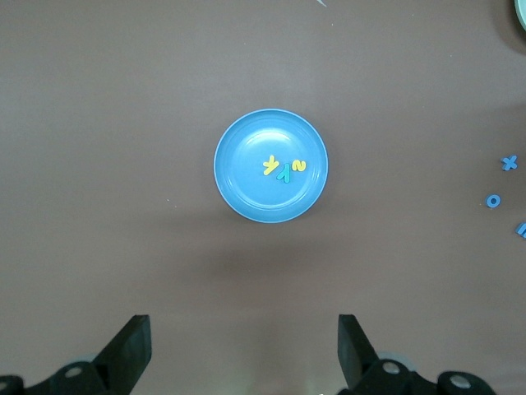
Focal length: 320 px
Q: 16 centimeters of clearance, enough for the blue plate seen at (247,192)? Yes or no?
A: no
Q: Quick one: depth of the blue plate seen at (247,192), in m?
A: 0.577
